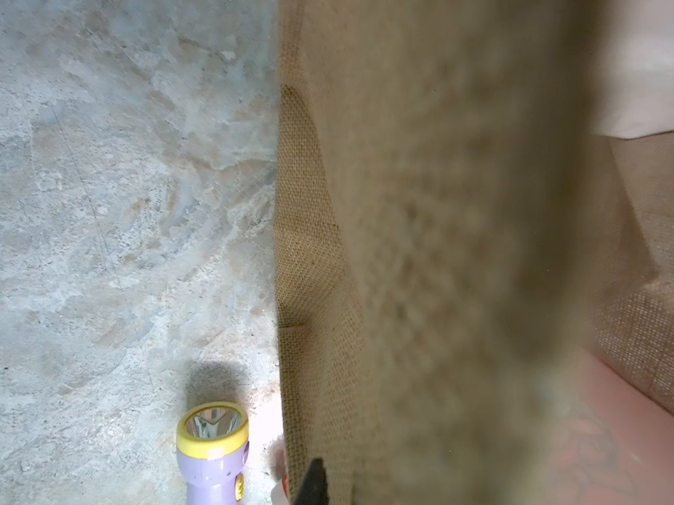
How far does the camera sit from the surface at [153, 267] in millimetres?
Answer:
232 mm
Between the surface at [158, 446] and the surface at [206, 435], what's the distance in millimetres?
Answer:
58 mm
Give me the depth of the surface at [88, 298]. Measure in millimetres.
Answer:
225 mm
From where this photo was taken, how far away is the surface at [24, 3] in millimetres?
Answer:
205 mm
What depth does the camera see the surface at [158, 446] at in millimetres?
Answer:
244 mm
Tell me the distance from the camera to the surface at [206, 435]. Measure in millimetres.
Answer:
214 mm
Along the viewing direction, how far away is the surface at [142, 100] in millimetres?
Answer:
222 mm
